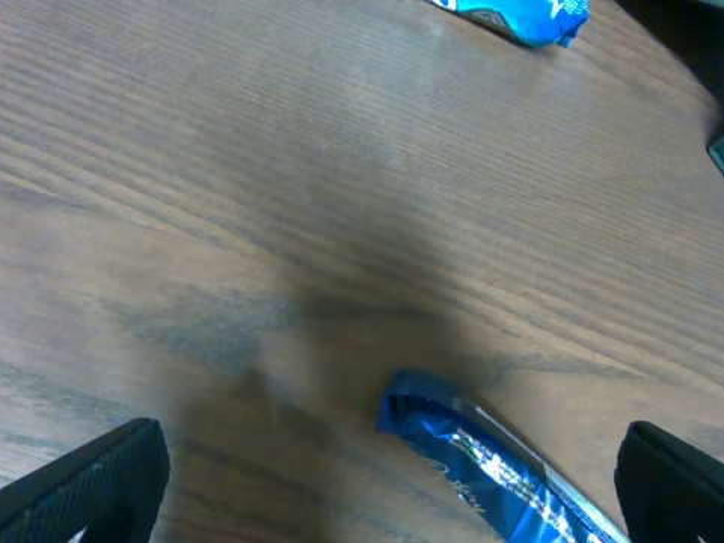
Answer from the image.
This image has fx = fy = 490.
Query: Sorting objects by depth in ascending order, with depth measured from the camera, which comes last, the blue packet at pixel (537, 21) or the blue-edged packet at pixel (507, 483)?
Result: The blue packet
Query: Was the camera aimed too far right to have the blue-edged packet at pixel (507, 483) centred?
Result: No
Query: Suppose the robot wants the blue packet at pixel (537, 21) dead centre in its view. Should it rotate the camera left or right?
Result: Right
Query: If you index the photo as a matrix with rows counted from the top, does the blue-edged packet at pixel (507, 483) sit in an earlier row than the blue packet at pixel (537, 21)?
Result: No
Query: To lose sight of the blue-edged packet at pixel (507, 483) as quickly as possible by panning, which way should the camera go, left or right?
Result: Left
